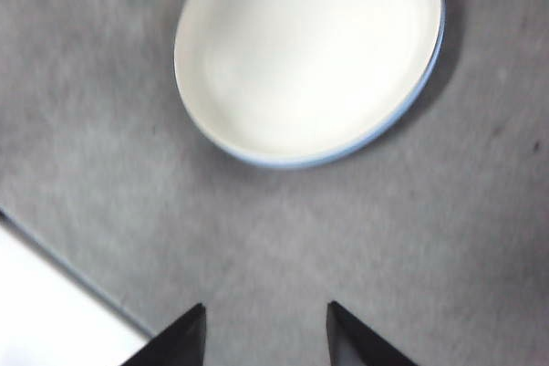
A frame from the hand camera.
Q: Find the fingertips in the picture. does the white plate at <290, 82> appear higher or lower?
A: Higher
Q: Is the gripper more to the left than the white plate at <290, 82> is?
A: Yes
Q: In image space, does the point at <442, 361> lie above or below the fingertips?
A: Below
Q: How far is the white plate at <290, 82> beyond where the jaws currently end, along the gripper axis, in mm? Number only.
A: 242
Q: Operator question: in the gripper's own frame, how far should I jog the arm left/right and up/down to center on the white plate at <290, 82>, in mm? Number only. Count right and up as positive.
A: [20, 54]
